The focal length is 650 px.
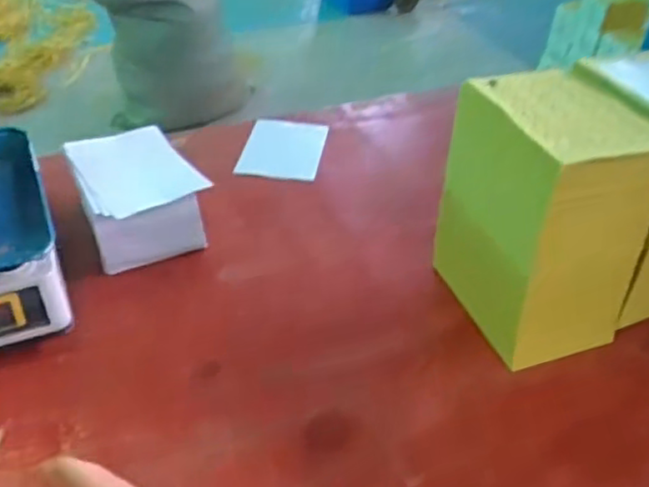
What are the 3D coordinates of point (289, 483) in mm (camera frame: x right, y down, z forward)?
(-29, 197, 533)

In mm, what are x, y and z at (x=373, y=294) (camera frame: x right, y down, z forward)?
(50, 53, 672)

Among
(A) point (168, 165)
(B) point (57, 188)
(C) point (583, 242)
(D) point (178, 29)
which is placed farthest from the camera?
(D) point (178, 29)

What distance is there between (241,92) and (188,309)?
1849 millimetres

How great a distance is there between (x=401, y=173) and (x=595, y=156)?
36.5 cm

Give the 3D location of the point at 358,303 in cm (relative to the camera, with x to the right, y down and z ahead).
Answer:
(3.4, 6.1, 66.3)

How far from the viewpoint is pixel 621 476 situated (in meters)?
0.548

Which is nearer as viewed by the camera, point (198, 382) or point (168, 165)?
point (198, 382)

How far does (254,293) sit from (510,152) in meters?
0.288

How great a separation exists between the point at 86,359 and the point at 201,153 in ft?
1.200

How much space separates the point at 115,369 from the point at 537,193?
40.4 centimetres

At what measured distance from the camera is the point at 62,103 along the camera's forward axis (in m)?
2.501

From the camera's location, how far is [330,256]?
705mm

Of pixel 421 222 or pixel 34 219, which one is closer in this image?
pixel 34 219

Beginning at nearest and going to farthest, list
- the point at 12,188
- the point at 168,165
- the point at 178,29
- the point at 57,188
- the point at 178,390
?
1. the point at 178,390
2. the point at 12,188
3. the point at 168,165
4. the point at 57,188
5. the point at 178,29

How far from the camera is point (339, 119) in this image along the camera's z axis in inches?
39.47

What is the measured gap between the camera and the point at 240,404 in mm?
582

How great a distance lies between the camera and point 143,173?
0.707m

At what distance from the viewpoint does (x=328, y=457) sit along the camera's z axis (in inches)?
21.76

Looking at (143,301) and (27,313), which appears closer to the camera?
(27,313)

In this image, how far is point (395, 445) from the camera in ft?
1.840

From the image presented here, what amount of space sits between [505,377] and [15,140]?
562mm

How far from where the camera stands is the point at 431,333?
645 mm
